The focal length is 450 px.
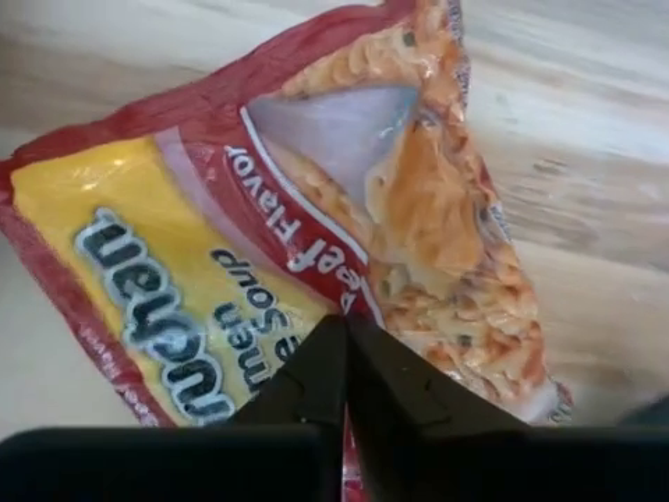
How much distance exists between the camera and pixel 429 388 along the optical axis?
69 millimetres

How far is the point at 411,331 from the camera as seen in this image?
0.383ft

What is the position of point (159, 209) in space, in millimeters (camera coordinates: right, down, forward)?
(-40, -9, 100)

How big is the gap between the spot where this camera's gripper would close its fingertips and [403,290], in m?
0.018

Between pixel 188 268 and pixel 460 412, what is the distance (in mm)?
66

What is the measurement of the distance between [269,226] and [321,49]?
0.151 feet

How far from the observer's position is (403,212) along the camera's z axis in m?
0.112

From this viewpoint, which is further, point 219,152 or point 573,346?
point 573,346

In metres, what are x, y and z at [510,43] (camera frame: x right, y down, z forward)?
(0.054, -0.064, 0.142)

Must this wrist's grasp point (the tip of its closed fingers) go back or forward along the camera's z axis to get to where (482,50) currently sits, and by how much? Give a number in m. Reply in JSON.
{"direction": "forward", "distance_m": 0.031}

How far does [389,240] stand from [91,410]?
4.33 inches

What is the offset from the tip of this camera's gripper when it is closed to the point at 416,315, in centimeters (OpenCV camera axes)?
(1.7, -0.4, 0.6)

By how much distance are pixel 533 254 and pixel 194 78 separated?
12.2cm

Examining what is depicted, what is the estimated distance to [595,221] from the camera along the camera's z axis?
0.158 m

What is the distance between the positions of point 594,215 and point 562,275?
2.3cm

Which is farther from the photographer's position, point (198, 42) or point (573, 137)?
point (573, 137)

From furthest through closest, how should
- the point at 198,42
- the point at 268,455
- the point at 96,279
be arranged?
the point at 198,42
the point at 96,279
the point at 268,455

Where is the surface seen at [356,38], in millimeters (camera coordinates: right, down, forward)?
(5, -52, 110)

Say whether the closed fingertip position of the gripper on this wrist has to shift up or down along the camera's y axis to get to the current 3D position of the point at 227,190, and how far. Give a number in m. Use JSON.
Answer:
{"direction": "up", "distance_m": 0.034}

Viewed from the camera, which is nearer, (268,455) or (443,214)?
(268,455)

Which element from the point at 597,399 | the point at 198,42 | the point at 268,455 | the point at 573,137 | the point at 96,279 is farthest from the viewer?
the point at 597,399

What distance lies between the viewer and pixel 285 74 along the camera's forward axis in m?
0.110

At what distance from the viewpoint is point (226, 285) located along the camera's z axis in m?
0.103

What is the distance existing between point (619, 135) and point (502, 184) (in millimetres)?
43

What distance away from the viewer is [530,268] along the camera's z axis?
0.515 ft

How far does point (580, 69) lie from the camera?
14.7 cm

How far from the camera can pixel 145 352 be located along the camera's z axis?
10.1 centimetres
